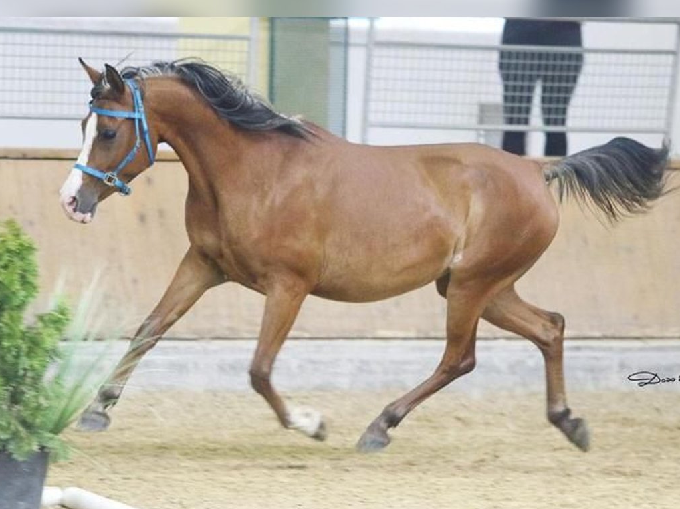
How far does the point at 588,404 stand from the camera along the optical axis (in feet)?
56.2

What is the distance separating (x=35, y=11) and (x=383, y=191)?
6635mm

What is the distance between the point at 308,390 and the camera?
16949mm

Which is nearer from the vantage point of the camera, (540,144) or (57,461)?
(57,461)

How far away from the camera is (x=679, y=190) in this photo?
18.1m

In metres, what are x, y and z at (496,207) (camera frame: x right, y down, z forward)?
(0.79, -0.24, 14.45)

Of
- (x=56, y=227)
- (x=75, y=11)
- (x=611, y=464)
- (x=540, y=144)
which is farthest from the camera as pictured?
(x=540, y=144)

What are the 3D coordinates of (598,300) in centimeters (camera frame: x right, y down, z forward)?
(161, 29, 1787)

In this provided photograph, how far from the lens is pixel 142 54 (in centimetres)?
1846

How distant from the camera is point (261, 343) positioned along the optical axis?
13467 millimetres

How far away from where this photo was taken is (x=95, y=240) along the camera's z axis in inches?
662

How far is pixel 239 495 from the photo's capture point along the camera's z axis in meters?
11.8

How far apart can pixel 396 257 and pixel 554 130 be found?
4.16m

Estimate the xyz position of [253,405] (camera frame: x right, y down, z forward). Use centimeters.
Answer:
(-49, 86, 1629)

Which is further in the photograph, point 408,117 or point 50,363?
point 408,117

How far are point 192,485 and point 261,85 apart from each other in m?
6.06

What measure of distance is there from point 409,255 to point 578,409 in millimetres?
3020

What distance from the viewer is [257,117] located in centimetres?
1384

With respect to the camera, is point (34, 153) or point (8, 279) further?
point (34, 153)

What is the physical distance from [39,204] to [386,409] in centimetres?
342

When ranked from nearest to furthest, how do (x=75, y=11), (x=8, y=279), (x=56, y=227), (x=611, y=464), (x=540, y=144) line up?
1. (x=75, y=11)
2. (x=8, y=279)
3. (x=611, y=464)
4. (x=56, y=227)
5. (x=540, y=144)

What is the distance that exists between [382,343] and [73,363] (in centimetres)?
699

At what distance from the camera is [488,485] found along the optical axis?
501 inches
